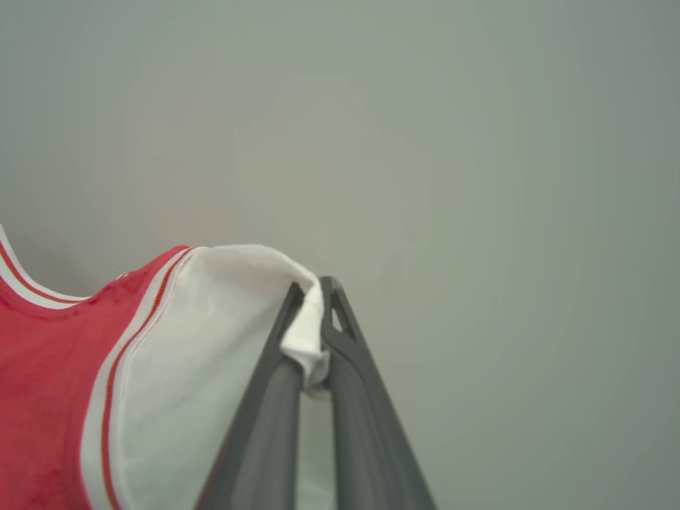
Question: Please report the distance between the lens and the point at (447, 154).
(A) 54 cm
(B) 108 cm
(C) 27 cm
Answer: C

Question: Please report the distance between the lens and the point at (389, 214).
(A) 16 cm
(B) 86 cm
(C) 49 cm
(D) 28 cm
Answer: D

Question: Please report the distance between the lens and the point at (499, 337).
(A) 74 cm
(B) 27 cm
(C) 123 cm
(D) 45 cm
Answer: B

